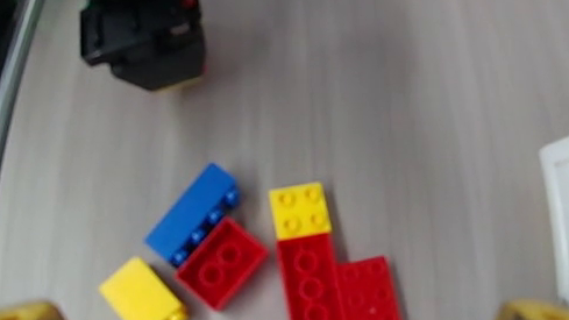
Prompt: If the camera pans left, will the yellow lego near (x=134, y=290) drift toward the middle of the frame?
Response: yes

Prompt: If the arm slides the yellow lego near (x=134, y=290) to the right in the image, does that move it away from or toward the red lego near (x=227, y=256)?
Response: toward

